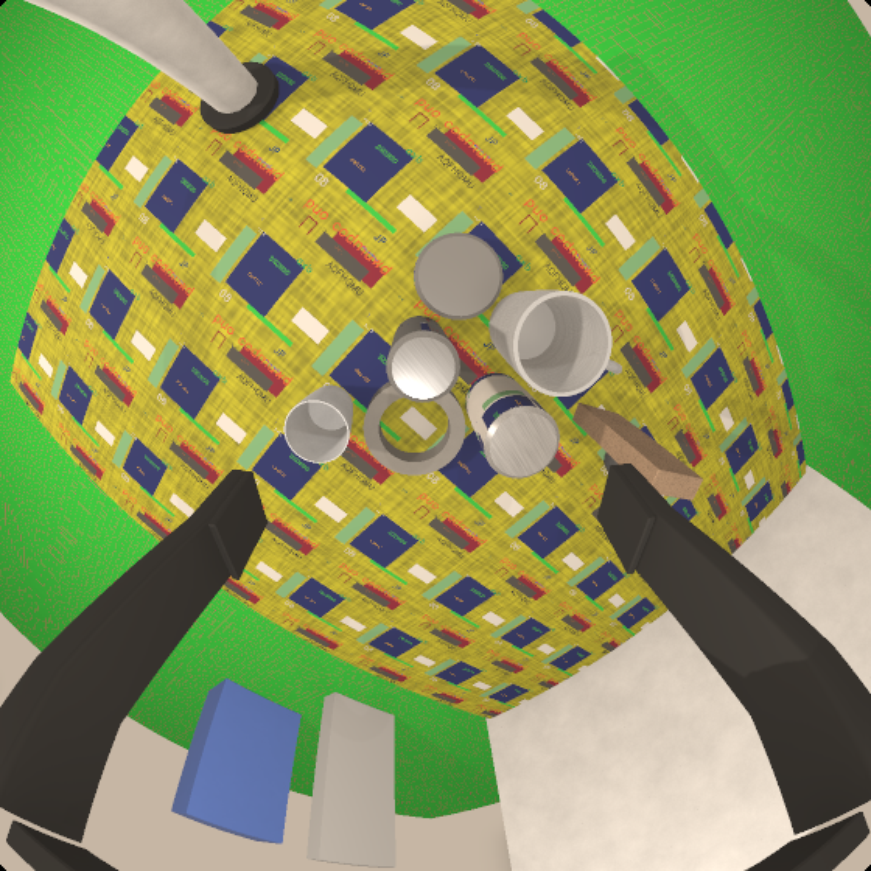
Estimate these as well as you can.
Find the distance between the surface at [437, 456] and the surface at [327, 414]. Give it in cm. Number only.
13.0

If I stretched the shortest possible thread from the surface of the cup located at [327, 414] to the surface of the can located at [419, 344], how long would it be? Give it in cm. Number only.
6.3

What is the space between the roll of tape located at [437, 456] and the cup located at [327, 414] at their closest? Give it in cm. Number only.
1.2

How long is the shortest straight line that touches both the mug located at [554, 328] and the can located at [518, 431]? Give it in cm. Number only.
1.2

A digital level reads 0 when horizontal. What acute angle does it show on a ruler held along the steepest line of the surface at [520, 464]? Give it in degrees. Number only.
0

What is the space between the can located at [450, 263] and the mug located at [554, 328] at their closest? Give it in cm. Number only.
0.8

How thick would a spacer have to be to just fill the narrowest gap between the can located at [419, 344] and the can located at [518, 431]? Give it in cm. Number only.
4.7

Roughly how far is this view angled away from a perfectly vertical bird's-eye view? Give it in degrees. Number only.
23

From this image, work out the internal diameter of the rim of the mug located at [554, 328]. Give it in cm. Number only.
7.9

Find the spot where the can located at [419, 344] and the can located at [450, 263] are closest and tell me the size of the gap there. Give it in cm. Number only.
0.8

